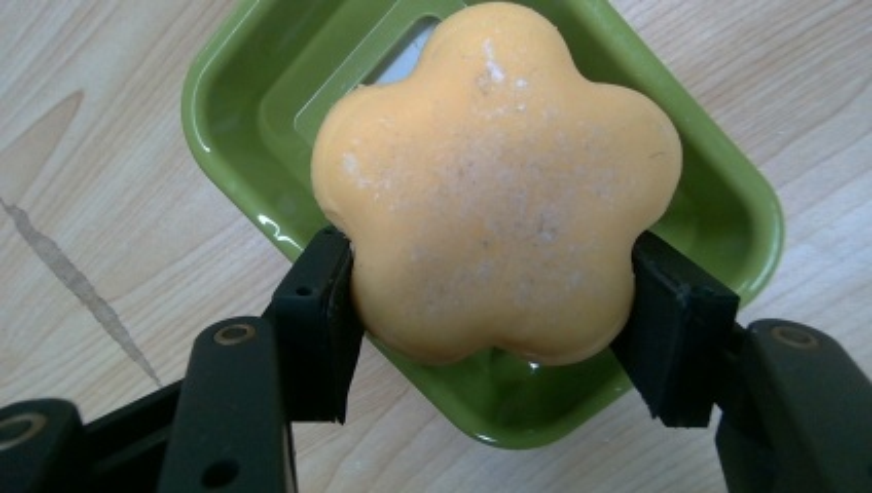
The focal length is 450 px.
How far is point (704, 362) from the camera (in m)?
0.073
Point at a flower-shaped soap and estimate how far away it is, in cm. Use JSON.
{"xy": [498, 165], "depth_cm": 7.3}
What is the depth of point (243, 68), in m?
0.108
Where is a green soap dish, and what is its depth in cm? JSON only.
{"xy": [293, 52], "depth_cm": 11.9}
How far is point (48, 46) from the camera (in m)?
0.147
